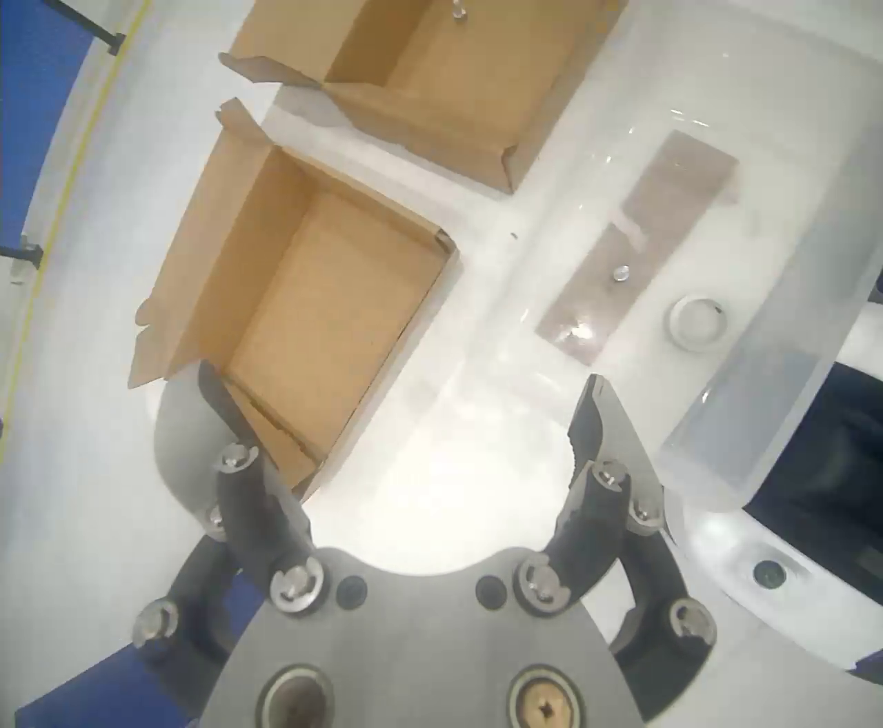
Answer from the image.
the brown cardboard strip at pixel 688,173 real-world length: 0.22 meters
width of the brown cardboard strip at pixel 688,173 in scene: 0.06 meters
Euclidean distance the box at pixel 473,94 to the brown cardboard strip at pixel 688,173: 0.22 meters
